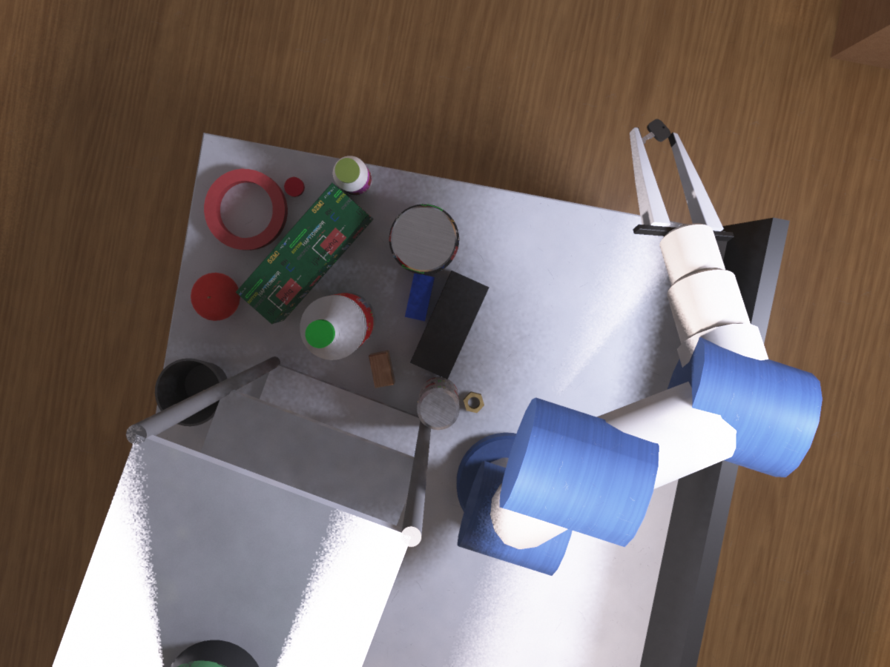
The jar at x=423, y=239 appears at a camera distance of 116.9 cm.
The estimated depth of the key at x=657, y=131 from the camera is 104.8 cm.
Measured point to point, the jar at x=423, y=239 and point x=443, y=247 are 2.6 cm apart.
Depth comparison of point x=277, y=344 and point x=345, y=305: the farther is point x=277, y=344.
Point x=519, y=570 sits 133.7 cm from the camera.
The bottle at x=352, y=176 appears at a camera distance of 118.0 cm.
